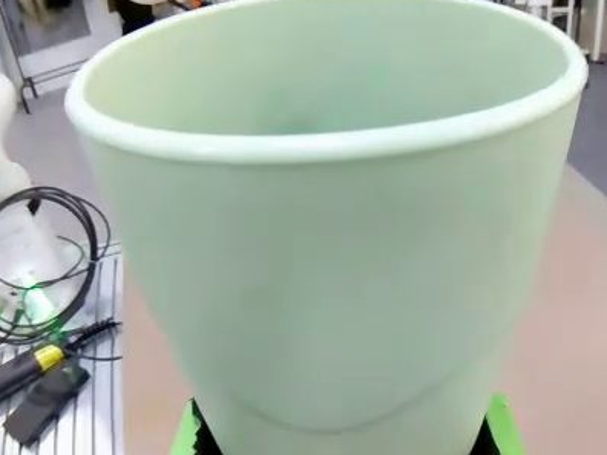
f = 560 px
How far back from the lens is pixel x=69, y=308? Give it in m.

Approx. 0.83m.

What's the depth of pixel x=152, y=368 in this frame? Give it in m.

Approx. 0.57m.

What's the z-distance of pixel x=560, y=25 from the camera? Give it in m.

Approx. 3.11m.

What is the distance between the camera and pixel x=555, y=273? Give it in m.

Approx. 0.60m.

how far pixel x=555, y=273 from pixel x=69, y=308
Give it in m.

Approx. 0.71m.

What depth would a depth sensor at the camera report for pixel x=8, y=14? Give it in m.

Approx. 3.28m.

